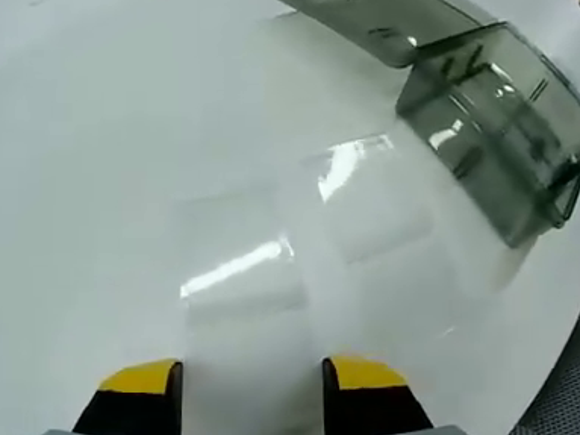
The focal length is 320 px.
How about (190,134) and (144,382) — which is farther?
(190,134)

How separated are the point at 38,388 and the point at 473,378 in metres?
0.21

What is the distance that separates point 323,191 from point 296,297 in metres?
0.05

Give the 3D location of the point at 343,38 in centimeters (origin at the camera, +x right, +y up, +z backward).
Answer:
(4.2, 13.1, -20.8)

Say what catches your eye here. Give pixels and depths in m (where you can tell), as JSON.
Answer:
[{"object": "table", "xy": [44, 162], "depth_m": 0.144}, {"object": "clear dividers", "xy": [258, 269]}]

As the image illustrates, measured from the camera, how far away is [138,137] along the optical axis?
0.16m

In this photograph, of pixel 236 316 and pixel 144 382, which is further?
pixel 236 316

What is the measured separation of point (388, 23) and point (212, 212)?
173mm

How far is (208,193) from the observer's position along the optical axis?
14.7cm

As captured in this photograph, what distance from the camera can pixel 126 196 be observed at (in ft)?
0.47

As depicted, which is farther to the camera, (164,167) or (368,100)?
(368,100)

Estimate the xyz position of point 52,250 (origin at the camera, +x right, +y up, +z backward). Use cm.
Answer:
(-11.7, -1.7, -12.6)

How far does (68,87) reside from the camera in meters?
0.17

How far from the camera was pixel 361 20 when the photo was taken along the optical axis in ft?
0.59

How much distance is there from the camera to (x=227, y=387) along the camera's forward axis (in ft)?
0.38

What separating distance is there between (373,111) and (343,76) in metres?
0.03

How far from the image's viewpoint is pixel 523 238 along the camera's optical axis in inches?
6.22

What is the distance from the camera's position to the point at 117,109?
6.41 inches
